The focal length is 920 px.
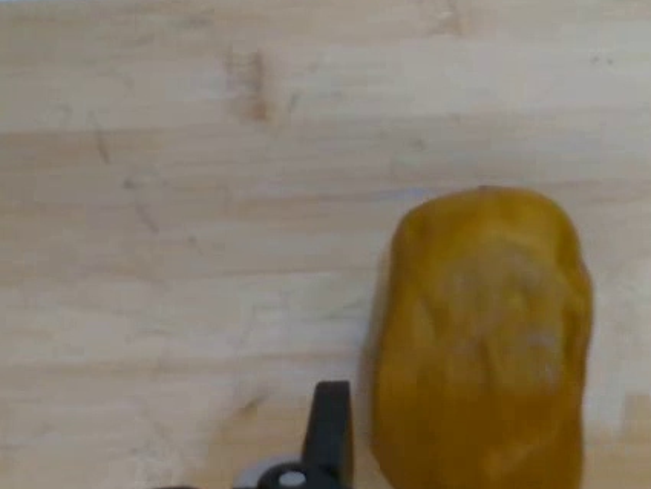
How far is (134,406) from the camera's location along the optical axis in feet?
0.938

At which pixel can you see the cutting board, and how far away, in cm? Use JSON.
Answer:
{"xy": [121, 264], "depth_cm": 29.5}

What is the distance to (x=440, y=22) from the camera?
300 millimetres

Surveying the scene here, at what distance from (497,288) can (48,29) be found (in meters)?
0.177

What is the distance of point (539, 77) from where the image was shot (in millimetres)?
292

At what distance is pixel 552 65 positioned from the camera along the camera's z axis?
0.961 feet

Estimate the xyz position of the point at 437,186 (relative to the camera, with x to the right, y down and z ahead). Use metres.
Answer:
(0.035, -0.018, 0.289)

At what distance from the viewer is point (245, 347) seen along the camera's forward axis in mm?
285

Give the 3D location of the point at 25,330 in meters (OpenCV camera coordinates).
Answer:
(-0.092, 0.027, 0.294)

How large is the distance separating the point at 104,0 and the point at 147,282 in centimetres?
9.6

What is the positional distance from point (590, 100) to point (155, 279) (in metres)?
0.148

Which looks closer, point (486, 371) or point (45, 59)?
point (486, 371)

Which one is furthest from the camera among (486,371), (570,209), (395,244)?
(570,209)

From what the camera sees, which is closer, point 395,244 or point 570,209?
point 395,244

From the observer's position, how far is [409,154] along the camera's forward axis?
29.2cm

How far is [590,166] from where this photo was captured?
28.5cm

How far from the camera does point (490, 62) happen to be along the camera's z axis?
0.968 feet

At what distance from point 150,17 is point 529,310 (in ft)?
0.537
